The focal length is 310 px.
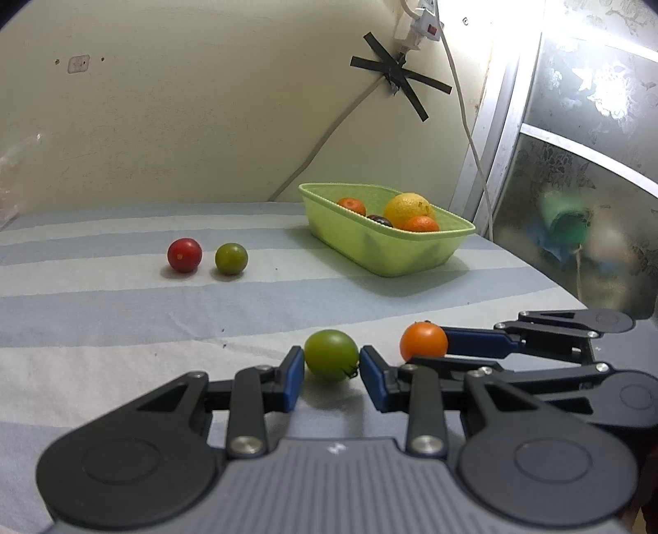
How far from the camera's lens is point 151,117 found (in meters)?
0.33

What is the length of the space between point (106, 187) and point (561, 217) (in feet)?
2.70

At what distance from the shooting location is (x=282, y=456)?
0.180ft

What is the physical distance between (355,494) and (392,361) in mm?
158

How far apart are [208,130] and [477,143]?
1.844 ft

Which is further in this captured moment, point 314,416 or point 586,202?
point 586,202

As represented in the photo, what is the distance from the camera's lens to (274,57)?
0.36 meters

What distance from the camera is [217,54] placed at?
31.7cm

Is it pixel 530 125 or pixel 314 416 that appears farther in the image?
pixel 530 125

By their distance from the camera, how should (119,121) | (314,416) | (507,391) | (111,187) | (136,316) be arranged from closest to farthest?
(507,391)
(314,416)
(136,316)
(119,121)
(111,187)

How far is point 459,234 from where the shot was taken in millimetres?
315

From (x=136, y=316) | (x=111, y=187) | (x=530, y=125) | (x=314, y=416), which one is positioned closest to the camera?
(x=314, y=416)

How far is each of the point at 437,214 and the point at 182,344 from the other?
0.35 m

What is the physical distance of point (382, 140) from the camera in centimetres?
52.0

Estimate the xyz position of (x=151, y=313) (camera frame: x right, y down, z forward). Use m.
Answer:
(-0.129, 0.022, 0.186)

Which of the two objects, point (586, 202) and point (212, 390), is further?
point (586, 202)

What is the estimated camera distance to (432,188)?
640 millimetres

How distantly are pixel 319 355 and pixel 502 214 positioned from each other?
0.65 metres

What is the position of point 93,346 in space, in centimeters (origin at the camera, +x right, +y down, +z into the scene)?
(-15.3, 4.0, 14.6)

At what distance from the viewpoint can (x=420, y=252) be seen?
28.9cm

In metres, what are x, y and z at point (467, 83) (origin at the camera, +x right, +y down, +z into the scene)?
(0.285, -0.434, 0.520)

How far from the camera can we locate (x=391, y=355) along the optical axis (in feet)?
0.67

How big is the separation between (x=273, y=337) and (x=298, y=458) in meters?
0.15
